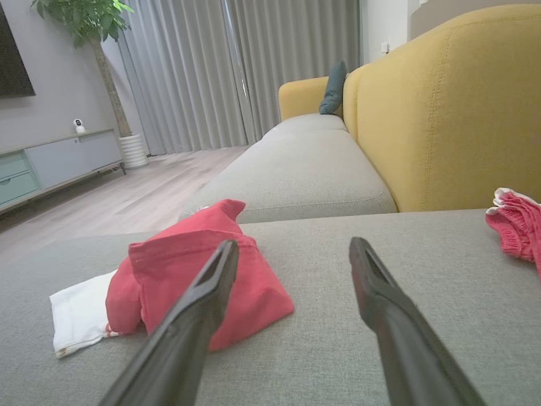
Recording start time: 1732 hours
Question: Camera distance of pixel (532, 391)? Use cm. Leave out the unit.
Answer: 15.4

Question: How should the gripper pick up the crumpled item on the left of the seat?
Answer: It should pinch a raised fold of the fabric gently and lift it slowly.

Question: How much greater is the camera distance to pixel (441, 144) than to pixel (474, 331)? Use cm. Leave out the unit.
Answer: 30.0

Question: Which of the two, pixel (495, 69) or pixel (255, 208), is further from the camera?
Answer: pixel (255, 208)

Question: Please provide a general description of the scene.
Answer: The photo shows a living room viewed from low over a grey sofa cushion, with gripper fingers in the foreground. Red and white fabric items rest on the cushion, and a yellow backrest runs along the right side. Grey curtains, a potted plant and a low cabinet are visible in the background.

Question: How far does the camera sit from the garment seen at (187, 270)? Use cm. Leave out the unit.
Answer: 22.3

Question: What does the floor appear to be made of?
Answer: The floor appears to be made of wood or wood-effect planks.

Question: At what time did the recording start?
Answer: 1732 hours

